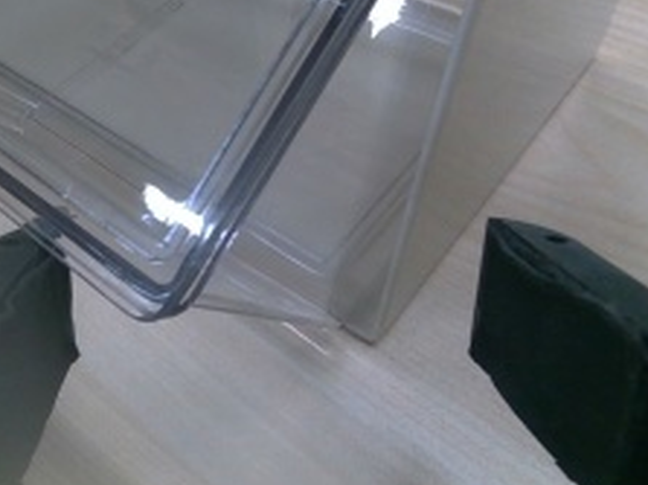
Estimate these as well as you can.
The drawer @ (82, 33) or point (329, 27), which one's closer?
Point (329, 27) is closer to the camera.

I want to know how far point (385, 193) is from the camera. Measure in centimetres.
About 18.5 centimetres.

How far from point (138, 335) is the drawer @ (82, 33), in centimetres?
That's roughly 13.4 centimetres.

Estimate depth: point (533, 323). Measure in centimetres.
9.1 centimetres or so.

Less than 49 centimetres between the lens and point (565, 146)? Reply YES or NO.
YES

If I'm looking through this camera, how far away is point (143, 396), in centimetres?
Depth: 15.5 centimetres.

